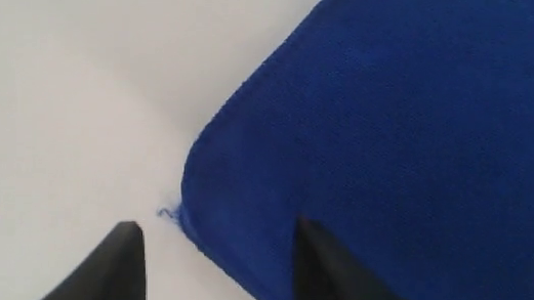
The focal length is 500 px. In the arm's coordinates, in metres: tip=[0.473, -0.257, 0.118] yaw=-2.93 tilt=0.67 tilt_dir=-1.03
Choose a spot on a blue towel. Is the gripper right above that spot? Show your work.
Blue towel: pixel (386, 127)
Spot straight below the gripper: (265, 259)
Error right in the image ≈ 0.048 m
Error up in the image ≈ 0.049 m
Image right, in the arm's axes = (cos(yaw), sin(yaw)) = (cos(-2.93), sin(-2.93)) = (-0.978, -0.210)
Image up, in the arm's axes = (-sin(yaw), cos(yaw)) = (0.210, -0.978)
Move = error right * image right + error up * image up = 0.048 * (-0.978, -0.210) + 0.049 * (0.210, -0.978) = (-0.037, -0.058) m
New position = tip + move = (0.473, -0.257) + (-0.037, -0.058) = (0.436, -0.315) m
Length of the move = sqrt((-0.037)^2 + (-0.058)^2) = 0.069 m
Lined up (within 0.02 m)? 0.069 >= 0.02, so no
